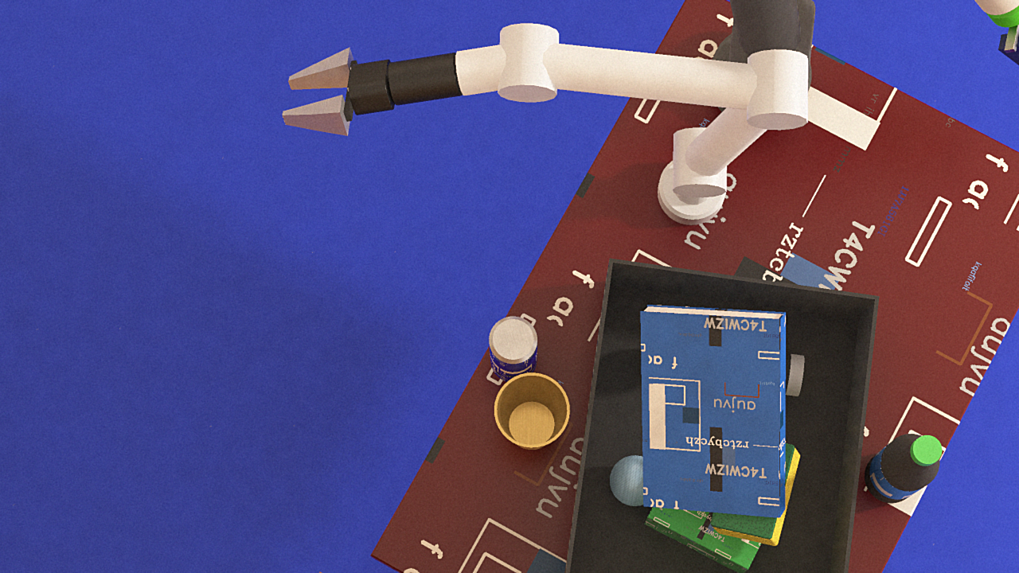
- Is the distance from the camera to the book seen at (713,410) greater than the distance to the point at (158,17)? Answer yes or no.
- No.
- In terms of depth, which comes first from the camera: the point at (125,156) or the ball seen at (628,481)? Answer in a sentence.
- The ball seen at (628,481) is closest.
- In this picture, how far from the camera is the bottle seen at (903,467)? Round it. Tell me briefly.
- About 8 ft.
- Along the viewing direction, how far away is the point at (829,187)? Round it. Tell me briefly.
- About 8 ft from the camera.
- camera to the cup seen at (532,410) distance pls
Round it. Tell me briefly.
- Approximately 8 ft.
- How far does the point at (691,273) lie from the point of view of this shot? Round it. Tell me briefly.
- Estimated at 8 ft.
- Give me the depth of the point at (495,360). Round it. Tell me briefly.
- Estimated at 8 ft.
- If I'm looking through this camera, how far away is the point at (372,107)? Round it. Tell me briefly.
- Approximately 7 ft.
